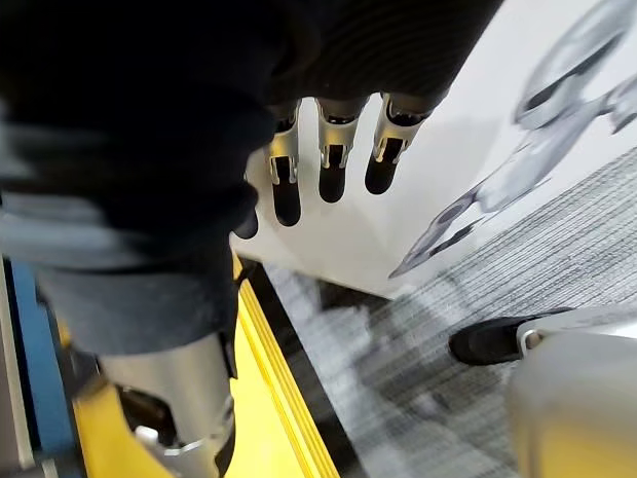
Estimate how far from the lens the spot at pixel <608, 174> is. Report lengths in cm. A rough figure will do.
49 centimeters
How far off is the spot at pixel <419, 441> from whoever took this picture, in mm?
525 millimeters
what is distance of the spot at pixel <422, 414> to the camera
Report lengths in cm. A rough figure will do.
53 centimeters
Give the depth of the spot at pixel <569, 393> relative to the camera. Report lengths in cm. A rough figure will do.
18 centimeters
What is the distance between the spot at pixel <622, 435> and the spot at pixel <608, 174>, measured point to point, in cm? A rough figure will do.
51 centimeters
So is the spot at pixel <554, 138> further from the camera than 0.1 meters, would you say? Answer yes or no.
Yes
